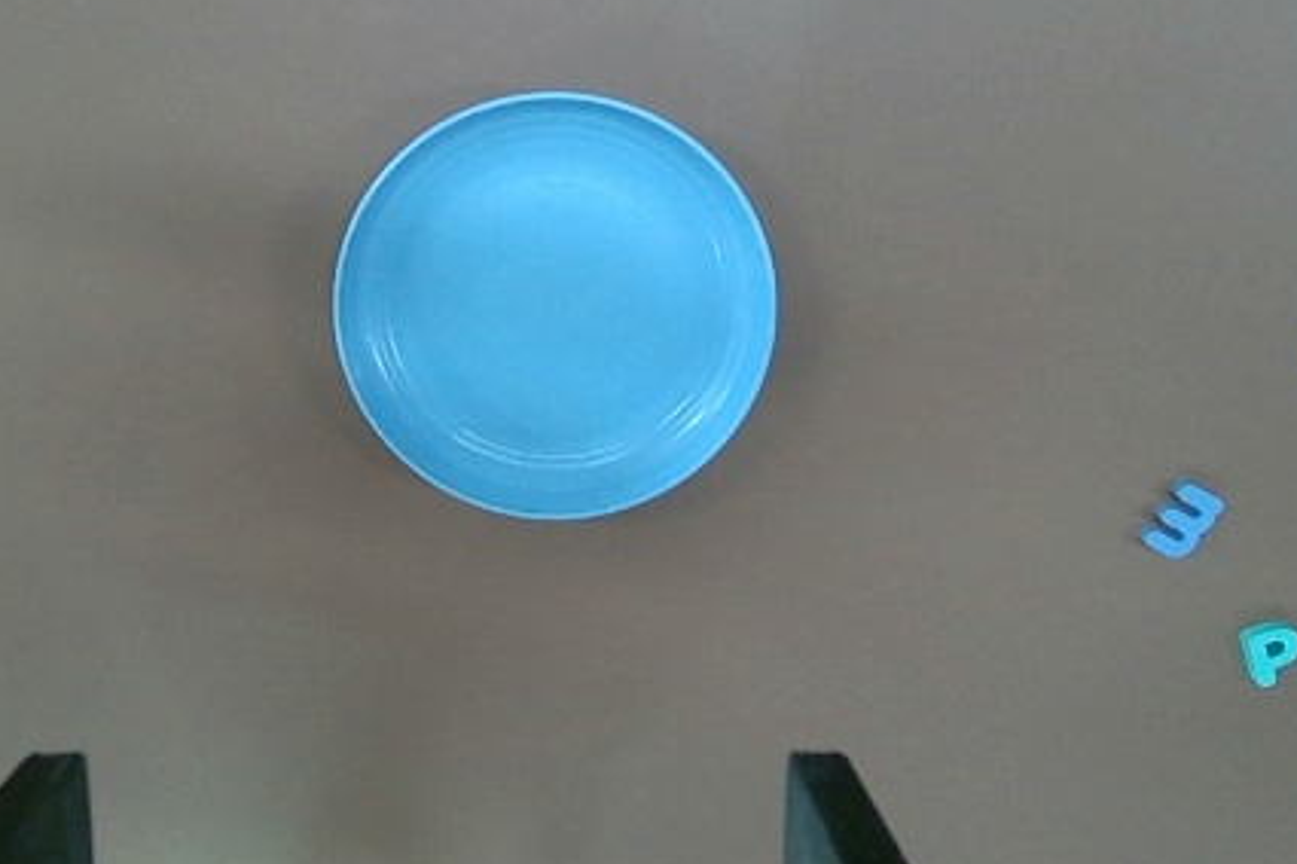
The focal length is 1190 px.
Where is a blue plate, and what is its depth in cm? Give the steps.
Pixel: (556, 285)
Edges: (334, 305), (773, 305)
Span in the image = 773 − 334 = 439 px
True span ≈ 19.5 cm
Depth = focal length × true span / span in the image = 1190 × 19.5 / 439 = 52.9 cm
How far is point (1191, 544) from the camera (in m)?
0.571
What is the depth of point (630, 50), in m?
0.519
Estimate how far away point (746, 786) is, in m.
0.623
